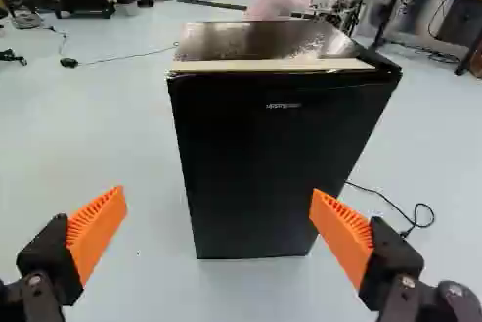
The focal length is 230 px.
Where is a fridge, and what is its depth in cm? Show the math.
Position in the image: (270, 151)
Edge pixels: (177, 142), (372, 132)
Apparent size = sqrt((372 - 177)^2 + (142 - 132)^2) = 195 px
Real size: about 45.6 cm
Distance = focal length * real size / apparent size = 230 * 45.6 / 195 = 53.8 cm
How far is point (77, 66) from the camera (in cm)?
243.8
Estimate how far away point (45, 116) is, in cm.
172.4
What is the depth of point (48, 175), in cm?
127.5
